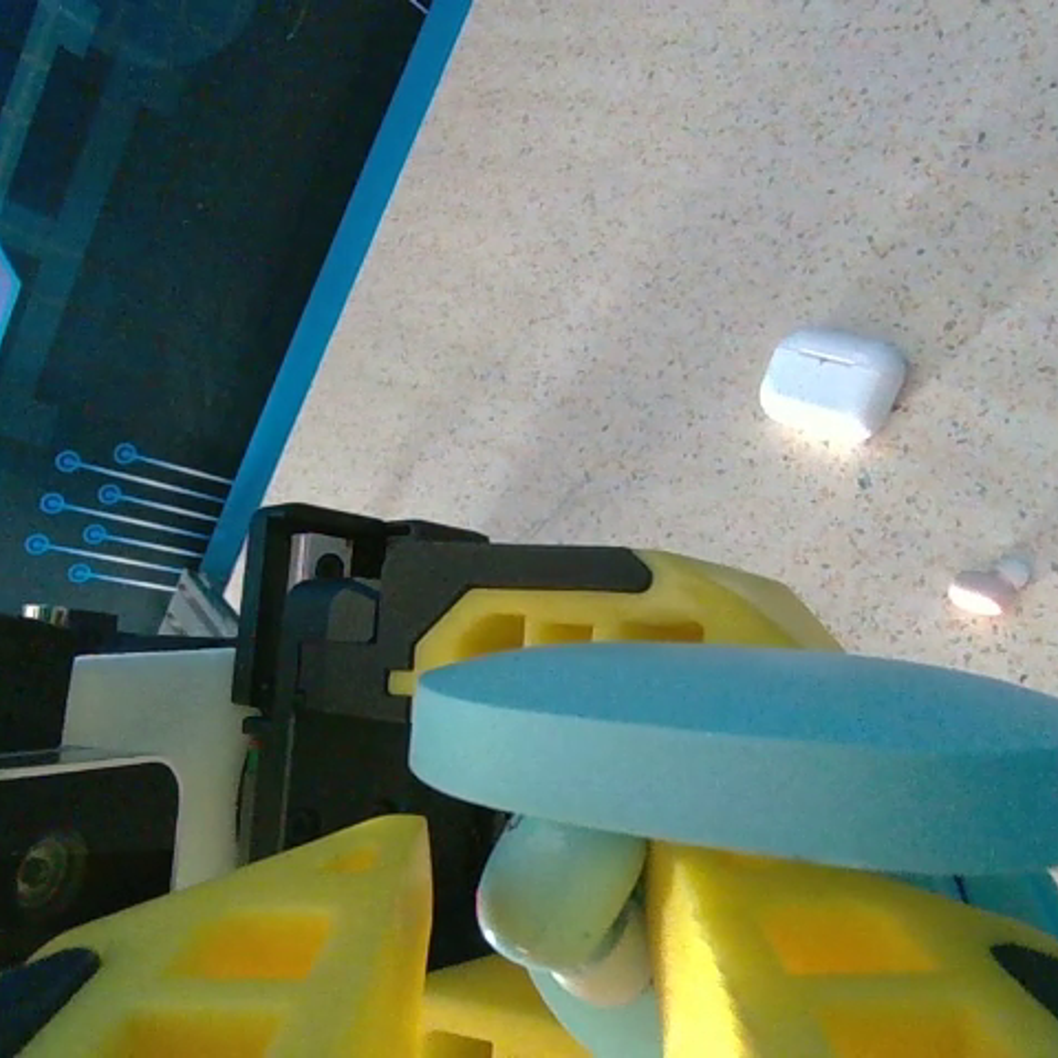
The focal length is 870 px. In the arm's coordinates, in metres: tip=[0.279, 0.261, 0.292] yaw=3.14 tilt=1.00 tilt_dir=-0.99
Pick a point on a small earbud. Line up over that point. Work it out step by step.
Small earbud: pixel (552, 893)
Where the gripper would land: (538, 858)
Error right in the image: about 0.007 m
Error up in the image: about -0.003 m
Image right, in the arm's axes = (cos(yaw), sin(yaw)) = (cos(3.14), sin(3.14)) = (-1.000, 0.002)
Image up, in the arm's axes = (-sin(yaw), cos(yaw)) = (-0.002, -1.000)
Move = error right * image right + error up * image up = 0.007 * (-1.000, 0.002) + (-0.003) * (-0.002, -1.000) = (-0.007, 0.003) m
Goal = tip + move = (0.279, 0.261) + (-0.007, 0.003) = (0.272, 0.264) m
Distance to move = sqrt((-0.007)^2 + 0.003^2) = 0.008 m
Lined up before moving (within 0.02 m)? 0.008 < 0.02, so yes
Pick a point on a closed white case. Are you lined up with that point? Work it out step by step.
Closed white case: pixel (834, 382)
Where the gripper would land: (538, 858)
Error right in the image: about -0.052 m (measured parallel to the ground, though from here the point appears right of the landing spot)
Error up in the image: about 0.180 m
Image right, in the arm's axes = (cos(yaw), sin(yaw)) = (cos(3.14), sin(3.14)) = (-1.000, 0.002)
Image up, in the arm's axes = (-sin(yaw), cos(yaw)) = (-0.002, -1.000)
Move = error right * image right + error up * image up = -0.052 * (-1.000, 0.002) + 0.180 * (-0.002, -1.000) = (0.052, -0.180) m
Goal = tip + move = (0.279, 0.261) + (0.052, -0.180) = (0.331, 0.081) m
Distance to move = sqrt(0.052^2 + (-0.180)^2) = 0.187 m
Lined up (within 0.02 m)? 0.187 >= 0.02, so no
